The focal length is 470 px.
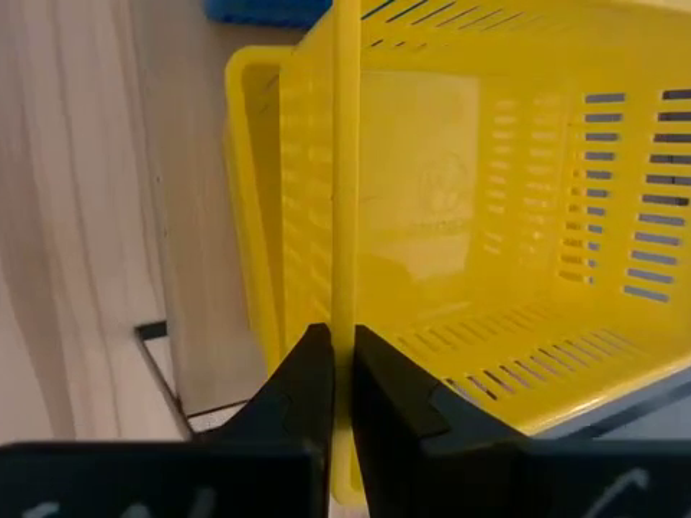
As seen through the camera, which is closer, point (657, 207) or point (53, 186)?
point (657, 207)

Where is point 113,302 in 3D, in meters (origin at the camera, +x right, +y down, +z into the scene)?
(-0.156, 0.030, 0.301)

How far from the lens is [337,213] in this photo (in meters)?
0.092

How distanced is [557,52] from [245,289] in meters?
0.152

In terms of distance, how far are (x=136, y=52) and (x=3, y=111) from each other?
0.152 m

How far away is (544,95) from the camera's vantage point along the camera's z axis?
211 millimetres

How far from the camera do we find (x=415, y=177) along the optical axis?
7.90 inches

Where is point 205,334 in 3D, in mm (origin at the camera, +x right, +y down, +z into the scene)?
(-58, 31, 190)

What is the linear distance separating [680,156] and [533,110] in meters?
0.057

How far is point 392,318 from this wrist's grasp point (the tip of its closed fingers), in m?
0.100

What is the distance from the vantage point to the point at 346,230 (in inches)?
3.65

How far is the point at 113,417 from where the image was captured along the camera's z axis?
0.307 meters

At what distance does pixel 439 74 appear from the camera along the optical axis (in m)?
0.197

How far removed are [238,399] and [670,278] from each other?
0.591 ft

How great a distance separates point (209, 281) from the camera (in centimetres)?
18.8

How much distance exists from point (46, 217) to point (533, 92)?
0.279 meters

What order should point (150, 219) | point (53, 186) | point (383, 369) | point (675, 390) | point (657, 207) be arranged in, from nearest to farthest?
1. point (383, 369)
2. point (657, 207)
3. point (53, 186)
4. point (150, 219)
5. point (675, 390)

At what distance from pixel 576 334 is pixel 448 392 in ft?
0.494

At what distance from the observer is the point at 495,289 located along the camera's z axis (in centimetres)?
22.5

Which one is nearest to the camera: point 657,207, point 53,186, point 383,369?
point 383,369

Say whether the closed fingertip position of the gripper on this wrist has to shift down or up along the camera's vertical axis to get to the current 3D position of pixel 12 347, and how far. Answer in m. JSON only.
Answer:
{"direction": "down", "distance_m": 0.036}

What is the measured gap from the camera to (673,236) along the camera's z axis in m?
0.193

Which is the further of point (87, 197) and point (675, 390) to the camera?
point (675, 390)

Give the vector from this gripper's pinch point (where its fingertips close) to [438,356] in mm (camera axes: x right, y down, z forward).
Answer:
(37, 19, 80)

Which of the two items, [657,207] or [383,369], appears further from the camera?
[657,207]

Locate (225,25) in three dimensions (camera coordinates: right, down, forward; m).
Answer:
(-0.048, -0.093, 0.182)

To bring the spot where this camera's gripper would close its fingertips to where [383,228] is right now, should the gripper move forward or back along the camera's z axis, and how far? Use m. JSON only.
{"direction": "forward", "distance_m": 0.088}
